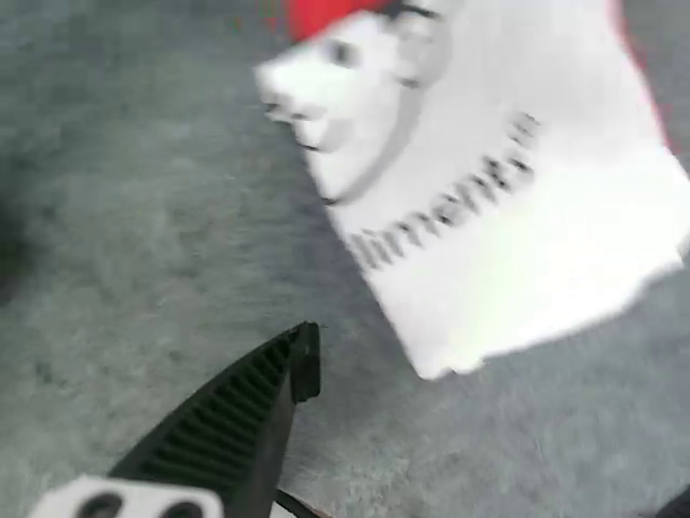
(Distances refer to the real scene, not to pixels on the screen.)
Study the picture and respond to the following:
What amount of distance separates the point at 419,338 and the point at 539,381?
0.089m

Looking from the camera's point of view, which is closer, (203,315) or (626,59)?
(626,59)

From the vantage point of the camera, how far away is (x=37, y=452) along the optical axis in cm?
25.6

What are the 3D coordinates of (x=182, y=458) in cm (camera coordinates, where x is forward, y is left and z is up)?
(8.5, 3.0, -3.4)

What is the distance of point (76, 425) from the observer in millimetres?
255

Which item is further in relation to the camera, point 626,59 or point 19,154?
point 19,154

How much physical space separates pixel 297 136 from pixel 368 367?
12.6cm

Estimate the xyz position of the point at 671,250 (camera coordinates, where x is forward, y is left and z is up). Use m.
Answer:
(0.213, -0.138, 0.004)

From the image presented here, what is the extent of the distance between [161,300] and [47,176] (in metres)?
0.079

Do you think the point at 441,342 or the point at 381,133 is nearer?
the point at 381,133

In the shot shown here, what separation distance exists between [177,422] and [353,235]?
0.128 meters

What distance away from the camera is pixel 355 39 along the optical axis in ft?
0.597

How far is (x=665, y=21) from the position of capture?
0.790ft

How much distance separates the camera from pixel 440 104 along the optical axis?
0.195 metres

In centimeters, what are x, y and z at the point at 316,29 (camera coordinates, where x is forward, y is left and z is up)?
(20.2, 1.6, 9.5)

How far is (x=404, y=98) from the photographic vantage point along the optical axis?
19.2 centimetres

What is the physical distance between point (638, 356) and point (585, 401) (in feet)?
0.125

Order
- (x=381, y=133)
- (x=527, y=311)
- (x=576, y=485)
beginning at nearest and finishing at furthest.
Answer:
(x=381, y=133)
(x=527, y=311)
(x=576, y=485)

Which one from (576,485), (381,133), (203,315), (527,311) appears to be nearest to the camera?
(381,133)

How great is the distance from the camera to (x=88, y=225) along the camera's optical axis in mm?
239

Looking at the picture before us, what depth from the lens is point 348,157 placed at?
0.640 feet

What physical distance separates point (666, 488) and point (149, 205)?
331mm

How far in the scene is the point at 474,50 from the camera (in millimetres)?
191
